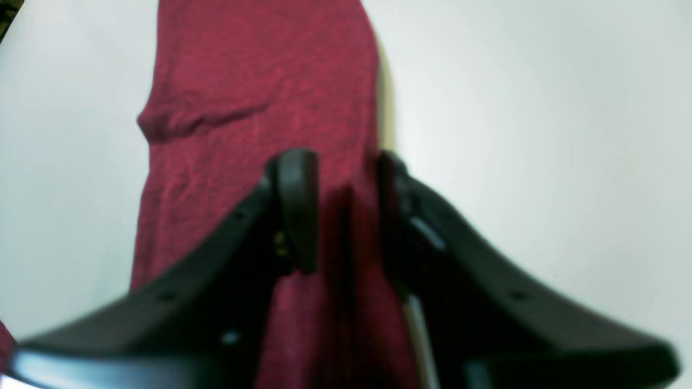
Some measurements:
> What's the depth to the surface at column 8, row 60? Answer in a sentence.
I'd estimate 27.9 cm.
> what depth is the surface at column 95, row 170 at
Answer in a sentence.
That's 19.9 cm.
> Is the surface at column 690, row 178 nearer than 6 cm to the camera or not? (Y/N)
N
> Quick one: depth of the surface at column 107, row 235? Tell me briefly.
About 18.0 cm.
